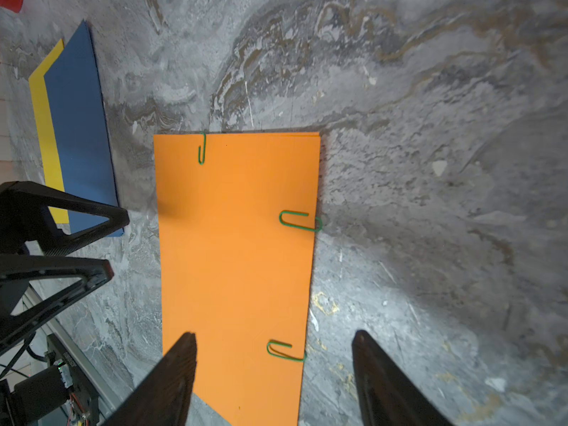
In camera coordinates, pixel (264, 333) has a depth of 16.6 cm.
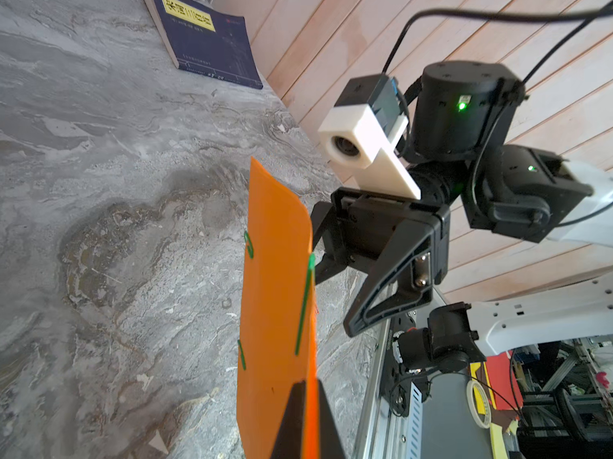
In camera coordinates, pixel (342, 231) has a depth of 23.8 cm.
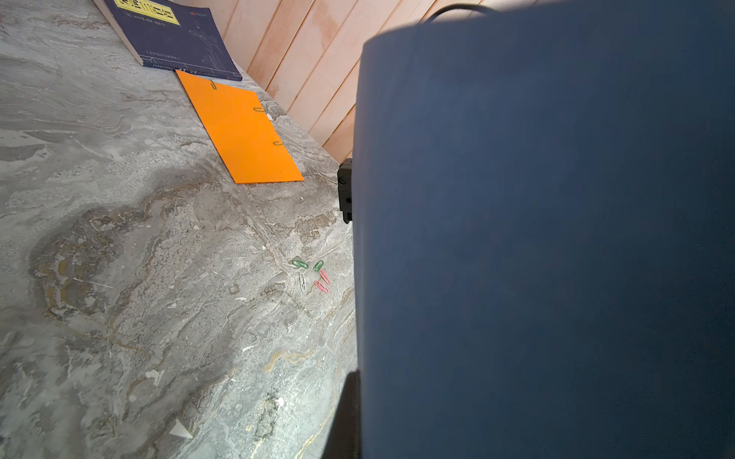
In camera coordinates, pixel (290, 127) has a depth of 56.3 cm.
